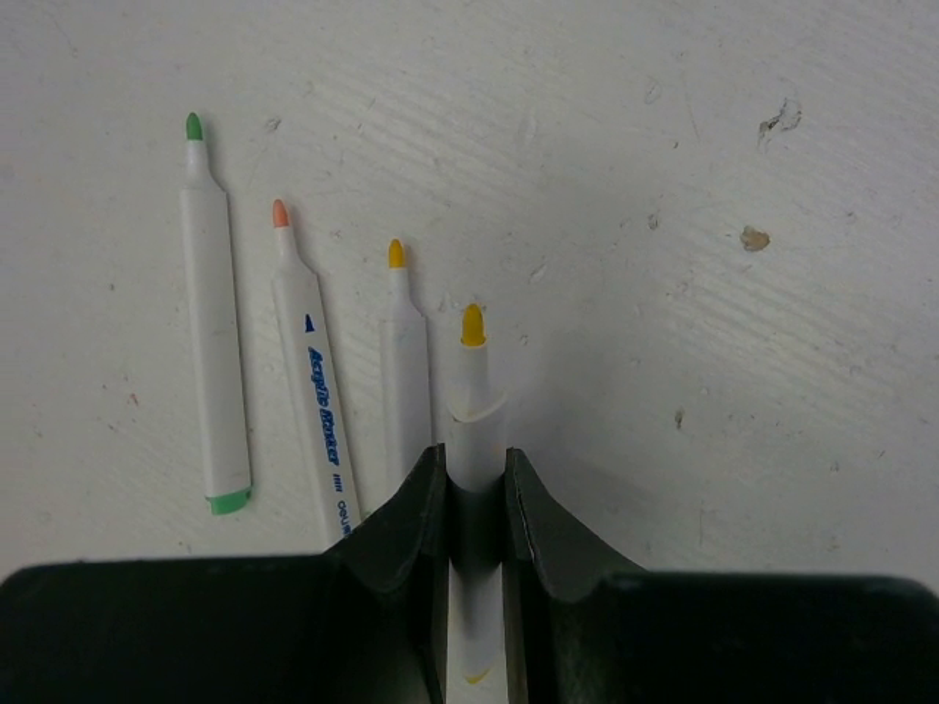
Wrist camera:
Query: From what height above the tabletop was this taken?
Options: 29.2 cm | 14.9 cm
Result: 14.9 cm
